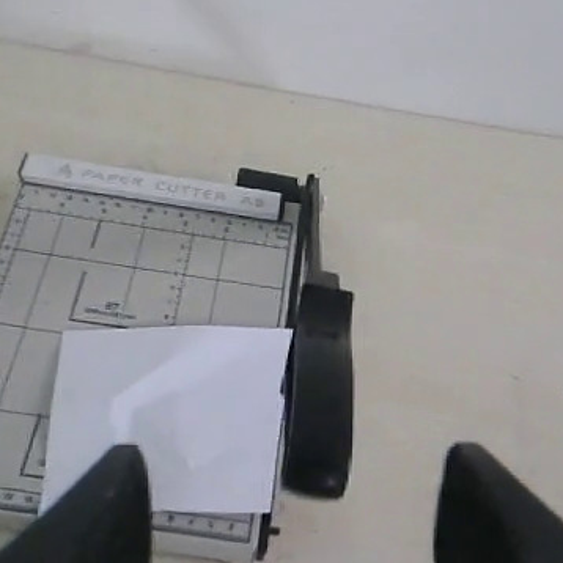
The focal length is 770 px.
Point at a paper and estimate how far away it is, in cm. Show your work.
Location: (184, 393)
Opposite edges: (165, 509), (166, 327)
Apparent size = √((166 − 165)² + (509 − 327)²) = 182 px
True size ≈ 10.3 cm
Distance = focal length × true size ÷ apparent size = 770 × 10.3 ÷ 182 = 43.6 cm
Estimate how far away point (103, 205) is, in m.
0.485
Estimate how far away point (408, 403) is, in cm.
47.6
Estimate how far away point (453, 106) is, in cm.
59.9
